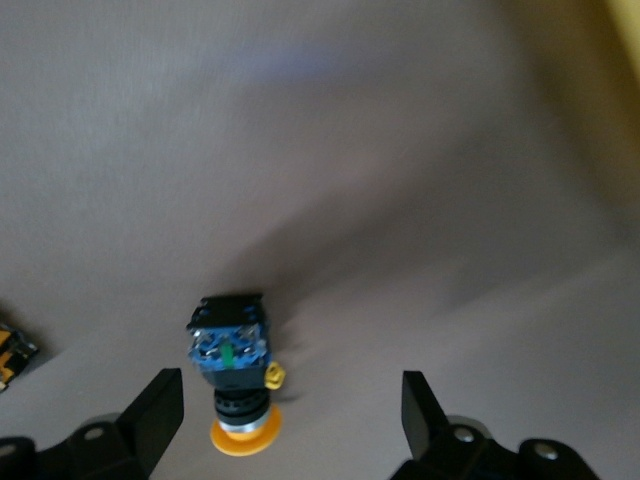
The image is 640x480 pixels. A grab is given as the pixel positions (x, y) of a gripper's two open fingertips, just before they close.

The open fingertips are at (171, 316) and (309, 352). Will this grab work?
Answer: Yes

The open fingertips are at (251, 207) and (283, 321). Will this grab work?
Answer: No

